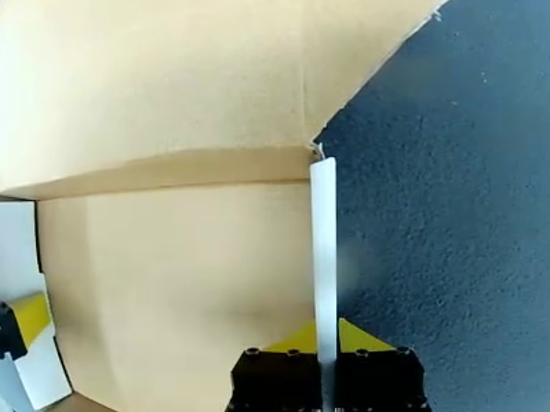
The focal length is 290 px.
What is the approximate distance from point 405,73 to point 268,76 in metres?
0.05

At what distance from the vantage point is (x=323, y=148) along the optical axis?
0.340ft

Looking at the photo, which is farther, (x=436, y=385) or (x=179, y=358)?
(x=179, y=358)

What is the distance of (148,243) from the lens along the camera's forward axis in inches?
4.69

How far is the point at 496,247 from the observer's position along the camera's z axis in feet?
0.30

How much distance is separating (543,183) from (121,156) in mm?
191

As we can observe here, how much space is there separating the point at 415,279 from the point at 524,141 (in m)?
0.08

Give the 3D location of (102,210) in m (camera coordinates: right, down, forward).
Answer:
(-0.086, 0.001, 0.126)

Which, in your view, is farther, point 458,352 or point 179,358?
point 179,358

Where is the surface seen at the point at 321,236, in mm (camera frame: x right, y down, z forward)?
(11, 7, 69)

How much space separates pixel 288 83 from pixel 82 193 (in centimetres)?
11.8

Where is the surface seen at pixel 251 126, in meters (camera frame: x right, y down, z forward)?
(-0.009, -0.030, 0.107)

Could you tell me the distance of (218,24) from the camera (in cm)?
11.0

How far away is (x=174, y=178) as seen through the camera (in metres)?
0.12

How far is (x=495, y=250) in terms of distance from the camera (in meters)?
0.09

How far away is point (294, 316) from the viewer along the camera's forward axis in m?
0.11

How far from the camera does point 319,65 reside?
0.333 ft

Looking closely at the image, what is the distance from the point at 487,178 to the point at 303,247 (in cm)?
7.9

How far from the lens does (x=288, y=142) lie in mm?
104

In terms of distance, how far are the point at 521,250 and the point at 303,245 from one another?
94 mm
